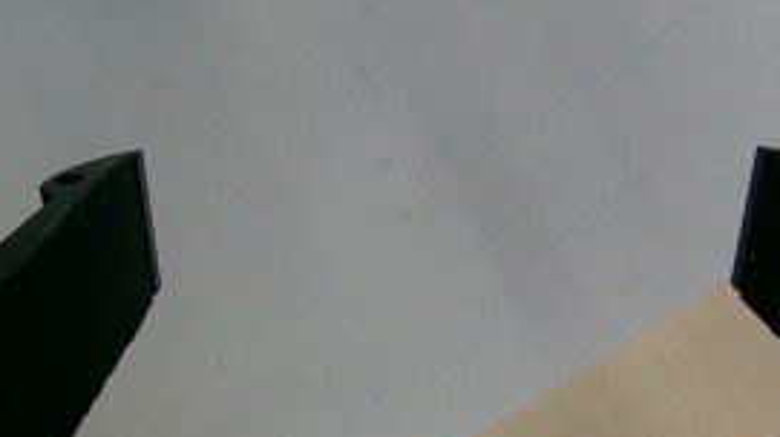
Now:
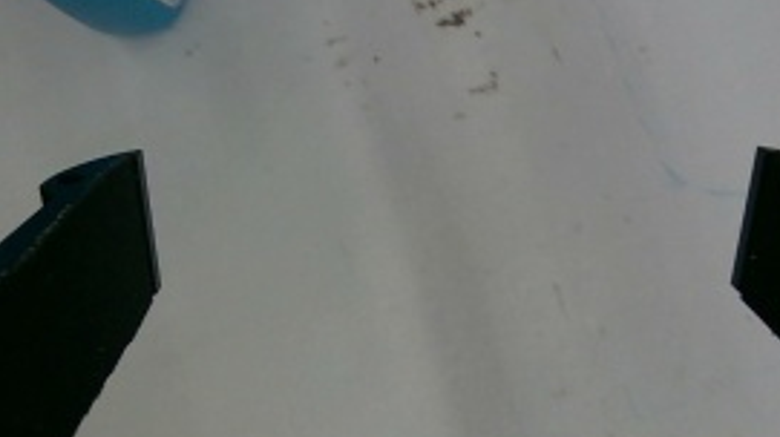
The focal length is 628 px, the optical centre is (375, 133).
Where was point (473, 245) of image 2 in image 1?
[275, 49]
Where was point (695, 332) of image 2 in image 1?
[497, 79]
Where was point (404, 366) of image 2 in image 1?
[241, 173]
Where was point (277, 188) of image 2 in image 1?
[75, 41]
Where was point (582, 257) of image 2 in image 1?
[380, 35]
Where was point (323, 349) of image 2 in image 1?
[164, 176]
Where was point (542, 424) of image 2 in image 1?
[376, 191]
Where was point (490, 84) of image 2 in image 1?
out of view
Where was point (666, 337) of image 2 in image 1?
[471, 90]
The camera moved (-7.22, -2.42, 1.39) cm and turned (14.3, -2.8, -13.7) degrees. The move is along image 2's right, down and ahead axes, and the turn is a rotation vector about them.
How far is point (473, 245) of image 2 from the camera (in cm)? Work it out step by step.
Match in image 1: (275, 49)
Lens distortion: small
With the camera's turn undone = (275, 49) rotated by (-14.3, 2.8, 13.7) degrees = (310, 188)
Parallax in x = 310 - 473 = -163 px
Pixels from centre = 310 - 375 = -65 px
Depth = (focal length * move right - pixels from centre * move ahead) / parallax = (628 * (-7.22) - (-65) * 1.39) / (-163) = (-4534.16 - (-90.35)) / (-163) = -4443.81 / (-163) = 27.3 cm
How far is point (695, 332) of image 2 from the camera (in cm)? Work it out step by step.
Match in image 1: (497, 79)
Lens distortion: small
With the camera's turn undone = (497, 79) rotated by (-14.3, 2.8, 13.7) degrees = (522, 271)
Parallax in x = 522 - 695 = -173 px
Pixels from centre = 522 - 375 = 147 px
Depth = (focal length * move right - pixels from centre * move ahead) / parallax = (628 * (-7.22) - 147 * 1.39) / (-173) = (-4534.16 - 204.33) / (-173) = -4738.49 / (-173) = 27.4 cm
